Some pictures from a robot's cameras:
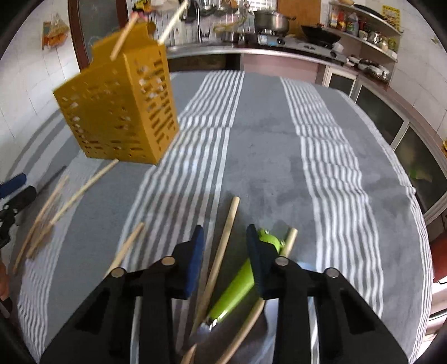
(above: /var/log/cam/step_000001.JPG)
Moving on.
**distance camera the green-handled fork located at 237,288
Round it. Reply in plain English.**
0.11 metres, roughly.

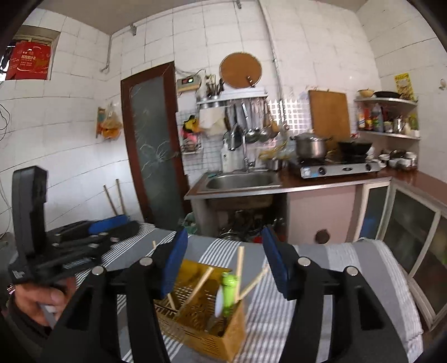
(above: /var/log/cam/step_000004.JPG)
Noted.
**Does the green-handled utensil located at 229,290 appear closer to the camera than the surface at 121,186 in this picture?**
yes

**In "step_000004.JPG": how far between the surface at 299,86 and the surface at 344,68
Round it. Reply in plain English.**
The distance is about 0.63 metres.

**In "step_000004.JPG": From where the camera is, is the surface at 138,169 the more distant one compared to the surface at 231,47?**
yes

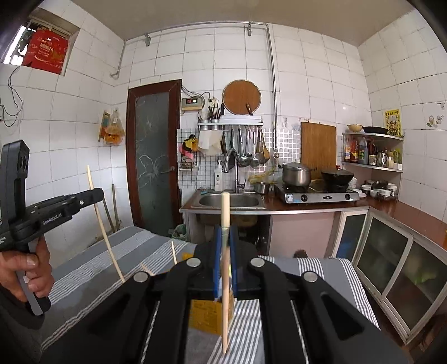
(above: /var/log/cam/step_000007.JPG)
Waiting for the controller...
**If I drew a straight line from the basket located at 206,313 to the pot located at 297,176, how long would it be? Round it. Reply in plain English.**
Around 1.16 metres.

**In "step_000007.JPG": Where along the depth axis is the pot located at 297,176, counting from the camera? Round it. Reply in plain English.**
Around 1.22 metres.

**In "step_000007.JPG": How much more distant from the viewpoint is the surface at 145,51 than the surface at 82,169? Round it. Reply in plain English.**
My estimate is 0.20 metres.

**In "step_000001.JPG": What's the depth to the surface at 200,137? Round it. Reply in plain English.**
Close to 0.22 metres.

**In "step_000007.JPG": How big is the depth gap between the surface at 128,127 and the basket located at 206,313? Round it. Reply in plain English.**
Depth difference is 1.35 metres.

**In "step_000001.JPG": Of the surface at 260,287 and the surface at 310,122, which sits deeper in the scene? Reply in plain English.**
That would be the surface at 310,122.

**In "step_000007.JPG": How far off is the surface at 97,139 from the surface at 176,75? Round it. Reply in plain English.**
Estimated: 1.07 metres.

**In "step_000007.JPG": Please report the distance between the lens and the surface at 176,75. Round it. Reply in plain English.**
Roughly 1.48 metres.

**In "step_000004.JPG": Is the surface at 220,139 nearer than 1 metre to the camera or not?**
no

